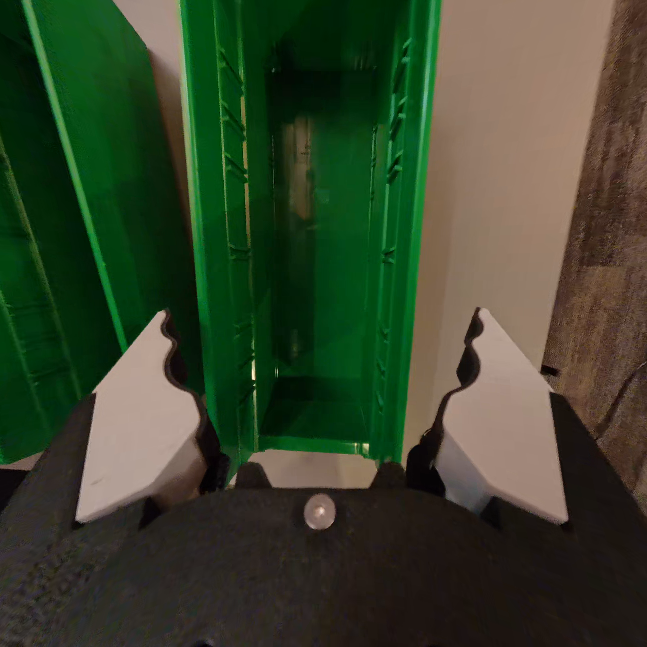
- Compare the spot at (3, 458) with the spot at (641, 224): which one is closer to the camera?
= spot at (3, 458)
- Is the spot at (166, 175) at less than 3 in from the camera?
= no
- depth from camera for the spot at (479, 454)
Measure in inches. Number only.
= 2.5
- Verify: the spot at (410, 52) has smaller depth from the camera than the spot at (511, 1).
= yes
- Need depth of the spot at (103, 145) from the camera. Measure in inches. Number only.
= 5.6
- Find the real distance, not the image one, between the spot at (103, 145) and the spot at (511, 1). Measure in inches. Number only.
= 10.8
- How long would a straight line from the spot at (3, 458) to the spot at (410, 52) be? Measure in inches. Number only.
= 12.3
